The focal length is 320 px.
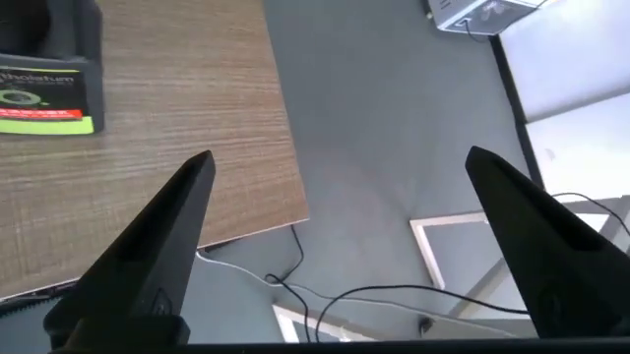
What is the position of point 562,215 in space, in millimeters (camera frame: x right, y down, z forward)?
(67, 11, 86)

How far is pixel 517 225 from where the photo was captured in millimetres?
94

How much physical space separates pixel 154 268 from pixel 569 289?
0.320 ft

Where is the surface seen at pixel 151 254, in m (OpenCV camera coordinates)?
(-0.040, 0.019, 0.079)

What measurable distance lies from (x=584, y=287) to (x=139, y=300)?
9.7 centimetres

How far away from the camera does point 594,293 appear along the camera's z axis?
68 millimetres

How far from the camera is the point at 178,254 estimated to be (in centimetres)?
9.1

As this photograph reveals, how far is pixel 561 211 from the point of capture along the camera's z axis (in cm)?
8.7

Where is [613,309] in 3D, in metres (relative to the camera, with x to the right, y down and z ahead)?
(0.060, 0.027, 0.064)

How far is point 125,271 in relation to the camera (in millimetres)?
73

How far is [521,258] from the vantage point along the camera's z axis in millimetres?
92

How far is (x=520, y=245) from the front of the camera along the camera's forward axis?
93 millimetres

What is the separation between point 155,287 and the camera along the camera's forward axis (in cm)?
7.5

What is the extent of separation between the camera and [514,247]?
0.10m
